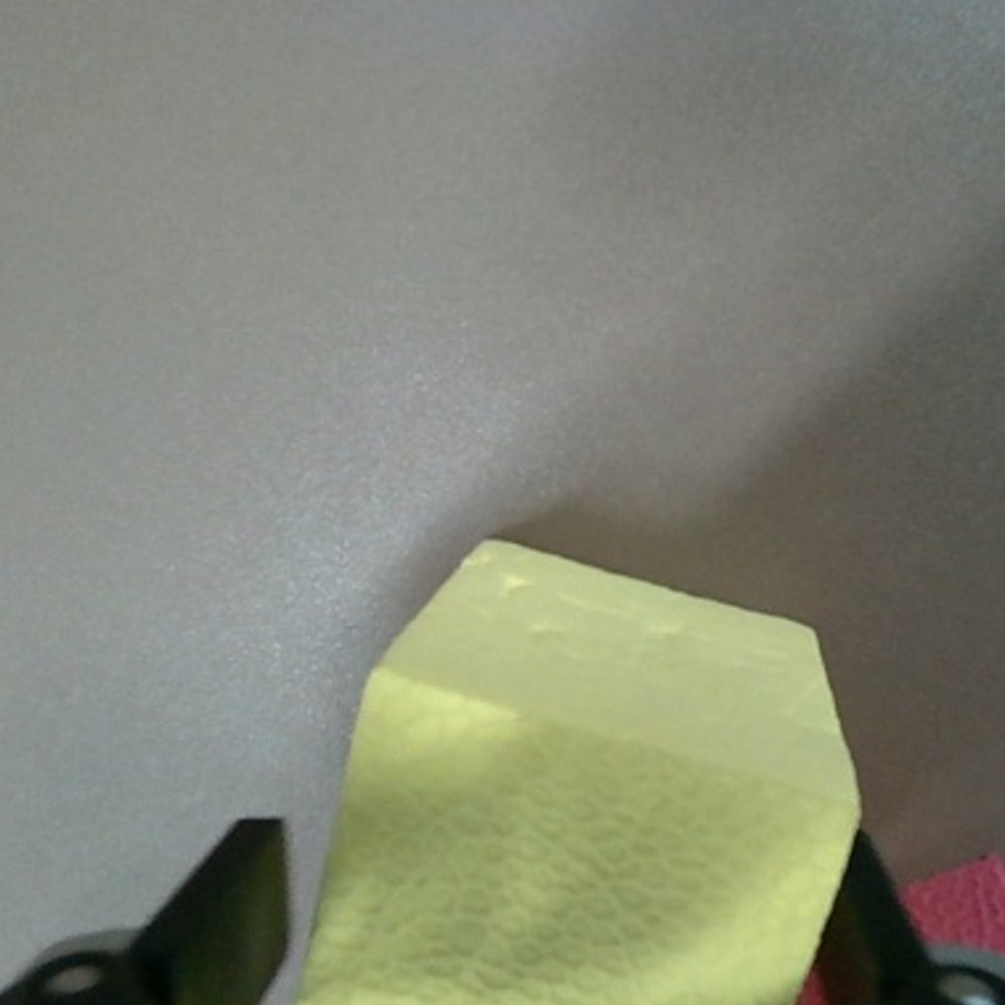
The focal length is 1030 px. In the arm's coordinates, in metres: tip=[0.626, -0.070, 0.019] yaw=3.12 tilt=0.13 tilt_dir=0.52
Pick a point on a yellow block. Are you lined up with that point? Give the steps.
Yellow block: pixel (579, 876)
Going straight down, the gripper lands at: (551, 890)
Error right in the picture ≈ 0.010 m
Error up in the picture ≈ 0.024 m
Picture right, in the arm's axes = (cos(yaw), sin(yaw)) = (cos(3.12), sin(3.12)) = (-1.000, 0.022)
Picture up, in the arm's axes = (-sin(yaw), cos(yaw)) = (-0.022, -1.000)
Move = error right * picture right + error up * picture up = 0.010 * (-1.000, 0.022) + 0.024 * (-0.022, -1.000) = (-0.011, -0.024) m
Goal = tip + move = (0.626, -0.070) + (-0.011, -0.024) = (0.615, -0.094) m
Length of the move = sqrt((-0.011)^2 + (-0.024)^2) = 0.026 m
Lined up (within 0.02 m)? 0.026 >= 0.02, so no
